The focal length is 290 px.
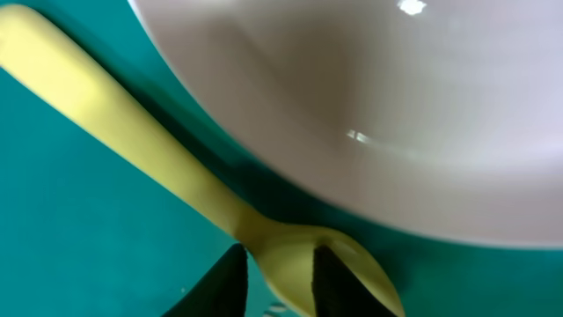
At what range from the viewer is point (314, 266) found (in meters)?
0.093

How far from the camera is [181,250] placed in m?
0.109

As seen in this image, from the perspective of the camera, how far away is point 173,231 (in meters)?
0.107

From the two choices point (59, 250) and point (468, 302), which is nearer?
point (468, 302)

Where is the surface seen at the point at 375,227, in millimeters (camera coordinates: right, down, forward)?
(31, 23, 93)

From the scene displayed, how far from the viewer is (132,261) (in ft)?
0.373

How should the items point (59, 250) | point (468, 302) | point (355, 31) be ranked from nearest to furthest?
point (355, 31), point (468, 302), point (59, 250)

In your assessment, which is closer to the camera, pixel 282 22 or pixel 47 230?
pixel 282 22

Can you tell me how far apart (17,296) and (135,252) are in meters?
0.072

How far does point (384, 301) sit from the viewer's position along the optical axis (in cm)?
9.7

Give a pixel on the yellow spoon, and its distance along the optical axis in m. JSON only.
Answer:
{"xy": [176, 168], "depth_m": 0.094}

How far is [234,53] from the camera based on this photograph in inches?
3.19

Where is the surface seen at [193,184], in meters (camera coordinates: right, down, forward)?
(-0.029, 0.009, 0.095)

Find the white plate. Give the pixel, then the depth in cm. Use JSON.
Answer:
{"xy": [352, 106], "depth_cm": 8.2}

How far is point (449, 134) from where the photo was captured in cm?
7.9

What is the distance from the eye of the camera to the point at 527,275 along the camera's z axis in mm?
89

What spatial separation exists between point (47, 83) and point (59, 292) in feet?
0.306
